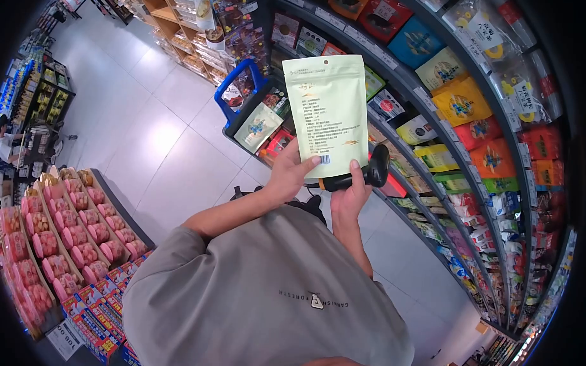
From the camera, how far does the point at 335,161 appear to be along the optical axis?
1.191ft

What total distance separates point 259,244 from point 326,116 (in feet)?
0.79

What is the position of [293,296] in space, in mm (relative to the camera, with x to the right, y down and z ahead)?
(2, 146, 219)

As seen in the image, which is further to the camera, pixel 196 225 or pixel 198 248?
pixel 196 225

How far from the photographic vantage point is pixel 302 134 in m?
0.34

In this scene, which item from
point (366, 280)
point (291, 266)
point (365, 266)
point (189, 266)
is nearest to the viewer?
point (189, 266)

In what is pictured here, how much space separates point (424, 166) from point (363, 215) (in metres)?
0.90

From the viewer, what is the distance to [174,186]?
52.92 inches

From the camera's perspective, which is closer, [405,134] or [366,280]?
[366,280]

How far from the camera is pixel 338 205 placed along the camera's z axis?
392 millimetres

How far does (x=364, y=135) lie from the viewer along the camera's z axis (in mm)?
359

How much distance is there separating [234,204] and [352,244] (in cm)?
26.7

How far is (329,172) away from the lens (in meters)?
0.38

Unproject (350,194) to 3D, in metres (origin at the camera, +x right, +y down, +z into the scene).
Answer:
(0.112, 0.021, 0.370)

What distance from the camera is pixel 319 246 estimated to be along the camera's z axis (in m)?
0.35

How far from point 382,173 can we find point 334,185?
0.10m

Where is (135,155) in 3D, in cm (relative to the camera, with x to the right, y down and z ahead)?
(-136.6, -24.5, 127.3)

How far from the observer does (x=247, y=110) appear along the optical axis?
2.853 ft

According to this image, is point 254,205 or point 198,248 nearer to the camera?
point 198,248

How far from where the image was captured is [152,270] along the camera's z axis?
173 millimetres

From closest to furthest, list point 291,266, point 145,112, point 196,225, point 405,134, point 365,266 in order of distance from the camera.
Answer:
point 291,266 → point 196,225 → point 365,266 → point 405,134 → point 145,112

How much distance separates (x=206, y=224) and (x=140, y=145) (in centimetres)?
151.3

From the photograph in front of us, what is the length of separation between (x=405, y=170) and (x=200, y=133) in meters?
1.47
